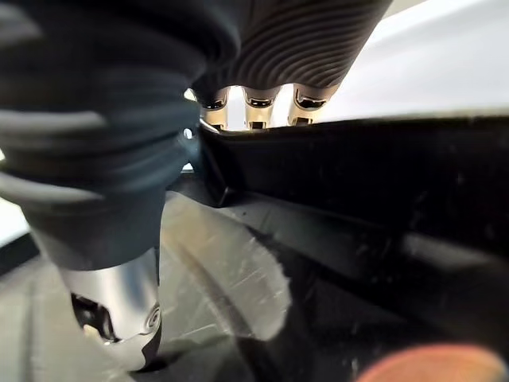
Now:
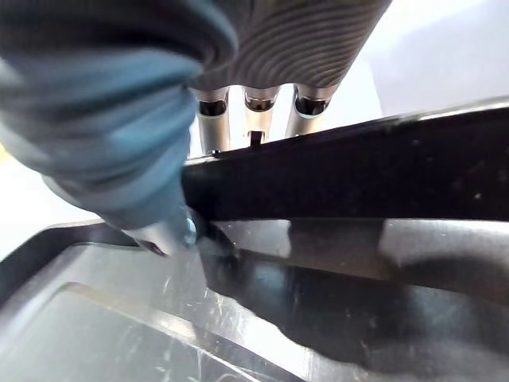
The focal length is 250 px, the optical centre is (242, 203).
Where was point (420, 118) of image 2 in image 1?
moved
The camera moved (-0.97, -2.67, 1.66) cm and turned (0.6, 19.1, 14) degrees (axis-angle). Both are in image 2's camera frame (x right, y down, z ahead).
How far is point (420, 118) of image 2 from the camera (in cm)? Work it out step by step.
In image 1: it moved, so can't triangulate
Estimated depth ≈ 7.3 cm
